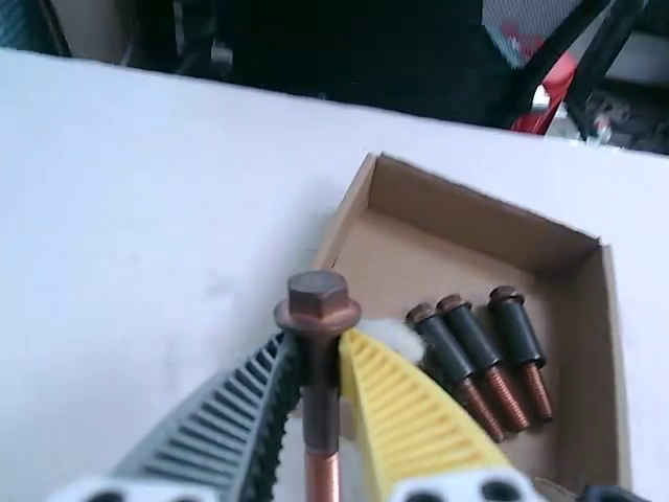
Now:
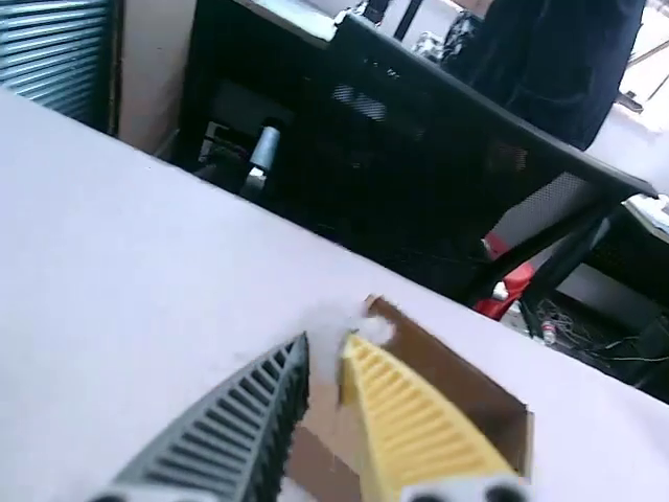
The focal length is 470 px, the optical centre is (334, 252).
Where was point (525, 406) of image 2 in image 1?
[597, 240]
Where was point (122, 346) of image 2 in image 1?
[70, 312]
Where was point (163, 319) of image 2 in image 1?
[116, 262]
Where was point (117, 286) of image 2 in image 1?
[49, 237]
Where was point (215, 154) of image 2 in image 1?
[191, 38]
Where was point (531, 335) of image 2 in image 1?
[584, 138]
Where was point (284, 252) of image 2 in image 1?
[256, 131]
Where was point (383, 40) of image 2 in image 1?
out of view
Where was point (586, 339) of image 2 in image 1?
[646, 122]
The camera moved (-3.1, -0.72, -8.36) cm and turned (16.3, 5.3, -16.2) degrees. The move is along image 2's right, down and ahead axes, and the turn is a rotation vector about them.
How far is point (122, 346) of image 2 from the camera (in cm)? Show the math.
Match in image 1: (70, 312)
Lens distortion: small
With the camera's turn undone = (70, 312) rotated by (-16.3, -5.3, 16.2) degrees = (-35, 368)
Parallax in x = -35 − 122 = -157 px
Pixels from centre = -35 − 334 = -369 px
Depth = (focal length × move right − pixels from centre × move ahead) ÷ parallax = (470 × (-3.1) − (-369) × (-8.36)) ÷ (-157) = (-1457 − 3084.84) ÷ (-157) = -4541.84 ÷ (-157) = 28.9 cm
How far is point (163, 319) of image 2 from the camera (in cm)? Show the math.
Match in image 1: (116, 262)
Lens distortion: small
With the camera's turn undone = (116, 262) rotated by (-16.3, -5.3, 16.2) degrees = (40, 328)
Parallax in x = 40 − 163 = -123 px
Pixels from centre = 40 − 334 = -294 px
Depth = (focal length × move right − pixels from centre × move ahead) ÷ parallax = (470 × (-3.1) − (-294) × (-8.36)) ÷ (-123) = (-1457 − 2457.84) ÷ (-123) = -3914.84 ÷ (-123) = 31.8 cm
